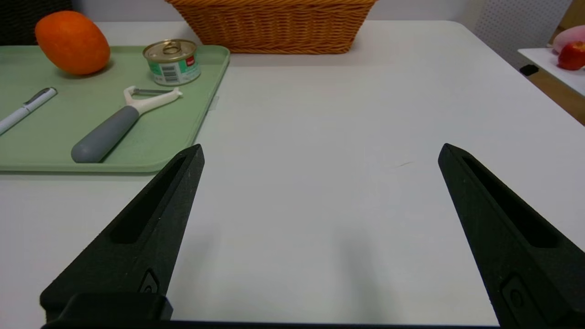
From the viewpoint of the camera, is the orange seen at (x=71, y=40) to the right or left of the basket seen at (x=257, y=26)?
left
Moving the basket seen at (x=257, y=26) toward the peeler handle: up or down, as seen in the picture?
down
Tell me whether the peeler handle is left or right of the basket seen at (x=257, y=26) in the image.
left
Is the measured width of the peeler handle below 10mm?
No.
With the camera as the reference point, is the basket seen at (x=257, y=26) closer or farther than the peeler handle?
farther
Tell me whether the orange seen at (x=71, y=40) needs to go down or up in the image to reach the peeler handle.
down
